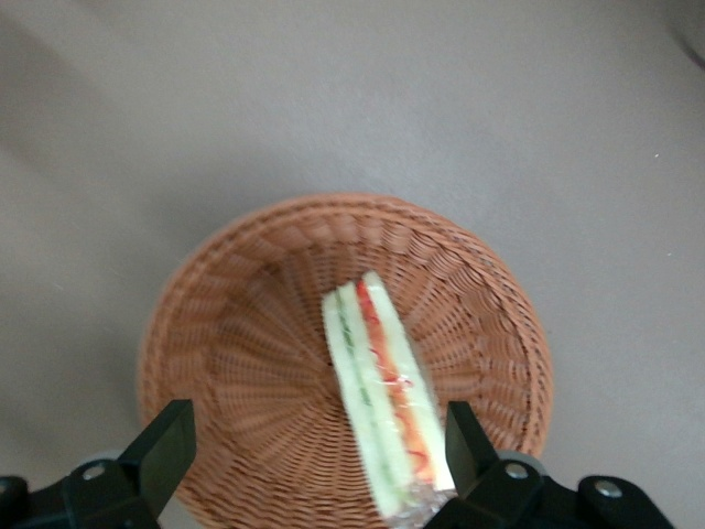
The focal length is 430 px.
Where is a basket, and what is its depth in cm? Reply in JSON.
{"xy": [221, 332], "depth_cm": 33.6}
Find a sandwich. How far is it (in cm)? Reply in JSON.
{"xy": [382, 392], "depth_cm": 25.7}
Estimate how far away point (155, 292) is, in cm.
34.4
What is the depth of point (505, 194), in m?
0.331
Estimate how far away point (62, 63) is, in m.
0.318
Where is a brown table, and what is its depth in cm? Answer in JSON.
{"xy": [332, 99], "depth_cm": 32.1}
